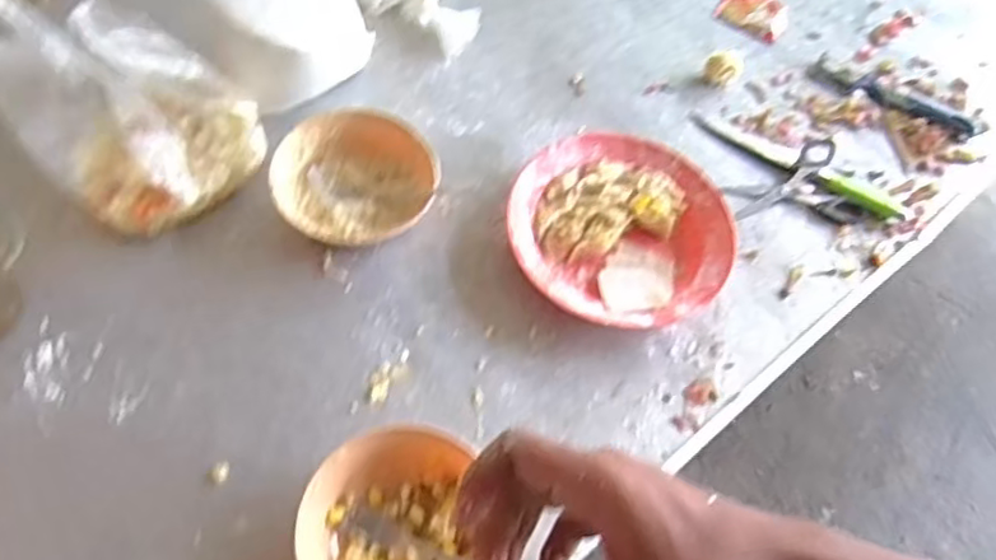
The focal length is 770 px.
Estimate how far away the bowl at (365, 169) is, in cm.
71.1
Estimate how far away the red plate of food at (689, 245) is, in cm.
72.1
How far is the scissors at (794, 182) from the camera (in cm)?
79.3
